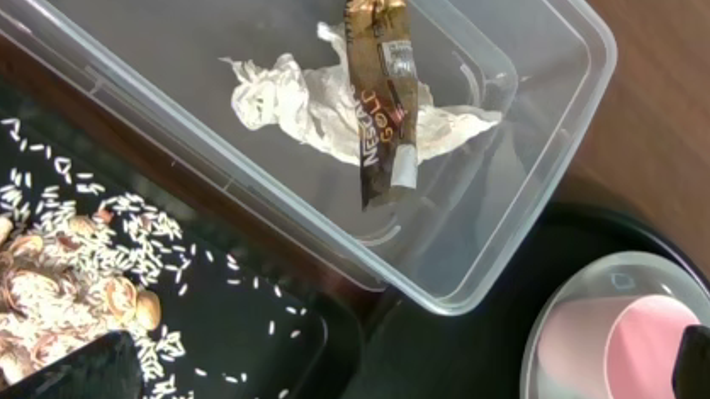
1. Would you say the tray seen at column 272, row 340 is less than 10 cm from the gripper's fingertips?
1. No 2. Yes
1
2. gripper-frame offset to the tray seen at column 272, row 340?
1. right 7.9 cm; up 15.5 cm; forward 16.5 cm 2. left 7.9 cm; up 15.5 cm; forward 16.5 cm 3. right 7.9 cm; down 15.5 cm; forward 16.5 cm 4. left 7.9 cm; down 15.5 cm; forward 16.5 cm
4
